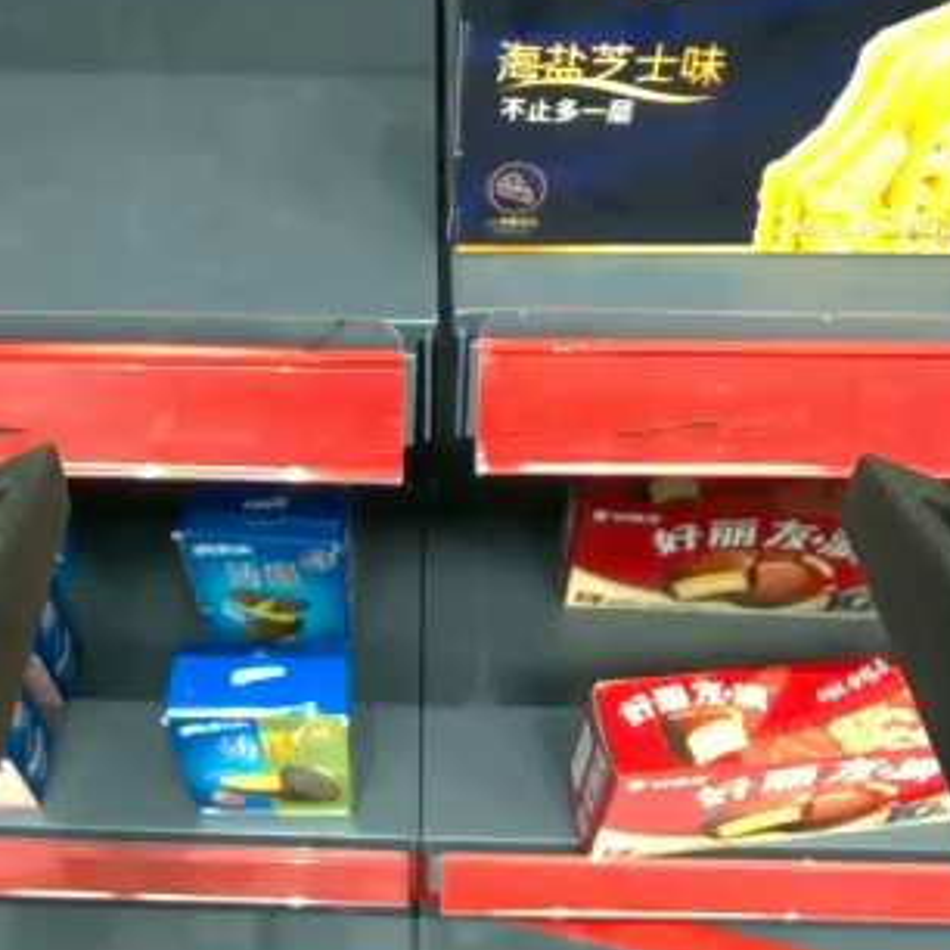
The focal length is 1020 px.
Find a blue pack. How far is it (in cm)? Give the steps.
Location: (265, 535)
Edges: (187, 565), (349, 565)
Size in pixels = 349 − 187 = 162 px
True size ≈ 9.0 cm
Distance = focal length × true size ÷ size in pixels = 1020 × 9.0 ÷ 162 = 56.7 cm
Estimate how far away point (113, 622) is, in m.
0.627
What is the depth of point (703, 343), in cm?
26.2
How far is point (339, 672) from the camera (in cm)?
49.2
